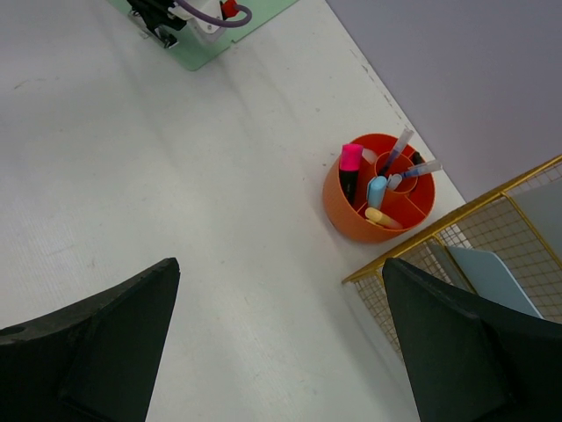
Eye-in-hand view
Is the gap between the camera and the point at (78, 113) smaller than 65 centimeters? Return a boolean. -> True
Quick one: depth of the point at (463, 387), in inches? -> It's about 3.4 inches away.
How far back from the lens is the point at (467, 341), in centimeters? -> Roughly 8.3 centimeters.
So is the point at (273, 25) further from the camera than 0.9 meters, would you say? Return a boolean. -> False
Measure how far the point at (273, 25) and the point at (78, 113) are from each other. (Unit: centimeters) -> Looks like 38.4 centimeters.
